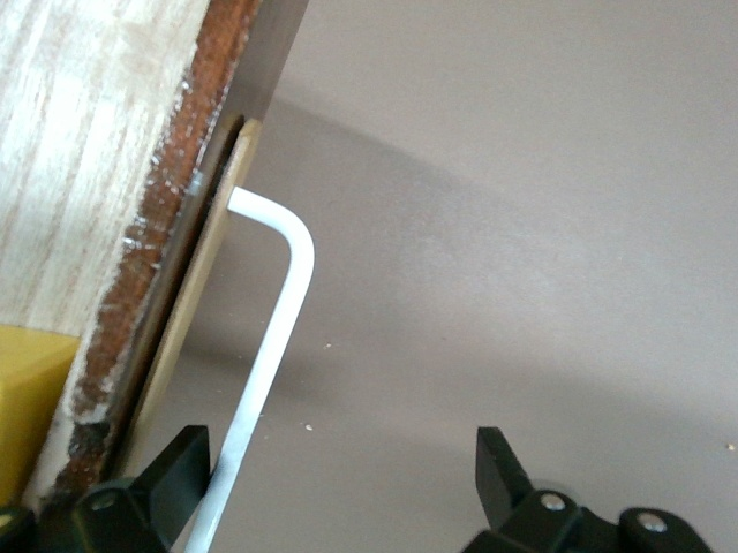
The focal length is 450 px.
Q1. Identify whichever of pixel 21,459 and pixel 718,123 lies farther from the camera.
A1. Pixel 718,123

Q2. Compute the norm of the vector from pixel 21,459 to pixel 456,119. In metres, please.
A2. Roughly 0.272 metres

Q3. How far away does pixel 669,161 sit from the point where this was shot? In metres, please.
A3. Roughly 0.312 metres

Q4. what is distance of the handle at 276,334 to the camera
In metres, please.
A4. Roughly 0.127 metres

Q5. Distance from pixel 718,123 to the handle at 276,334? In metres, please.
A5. Roughly 0.355 metres

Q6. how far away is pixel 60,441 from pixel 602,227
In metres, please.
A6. Roughly 0.319 metres

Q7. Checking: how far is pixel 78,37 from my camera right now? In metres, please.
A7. Roughly 0.146 metres

